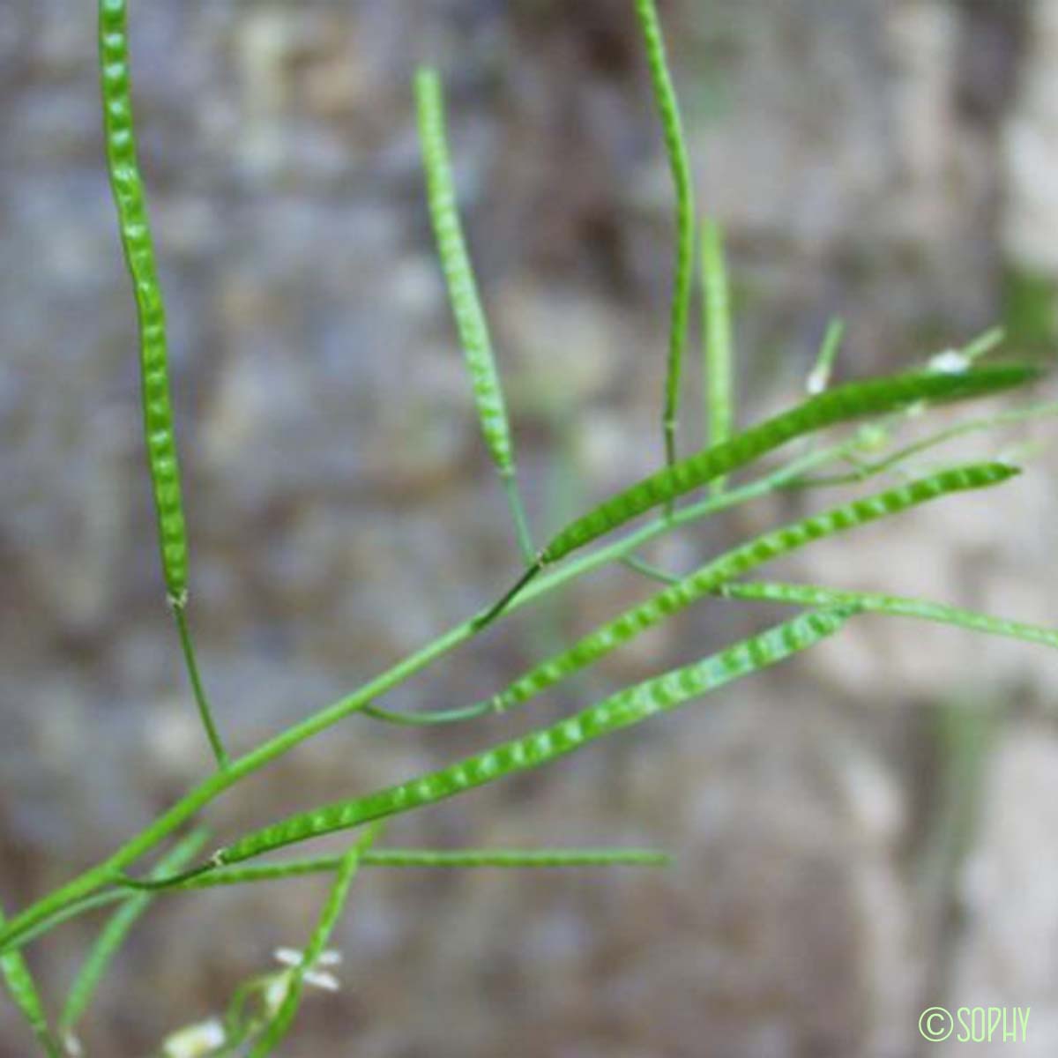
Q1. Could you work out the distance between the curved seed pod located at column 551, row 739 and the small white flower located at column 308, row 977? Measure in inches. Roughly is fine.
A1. Approx. 1 in

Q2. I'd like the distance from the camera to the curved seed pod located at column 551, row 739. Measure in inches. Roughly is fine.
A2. Approx. 5 in

